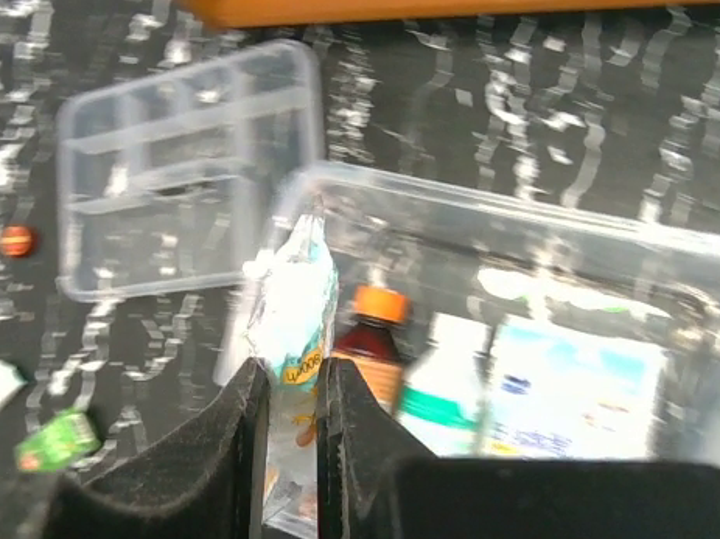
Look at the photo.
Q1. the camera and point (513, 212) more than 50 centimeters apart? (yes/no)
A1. No.

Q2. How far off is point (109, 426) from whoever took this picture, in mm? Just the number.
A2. 442

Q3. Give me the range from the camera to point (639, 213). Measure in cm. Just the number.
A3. 34.9

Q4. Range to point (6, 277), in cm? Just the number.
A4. 49.0

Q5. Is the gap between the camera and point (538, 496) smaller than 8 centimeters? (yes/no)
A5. Yes.

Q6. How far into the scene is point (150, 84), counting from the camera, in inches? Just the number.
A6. 18.1

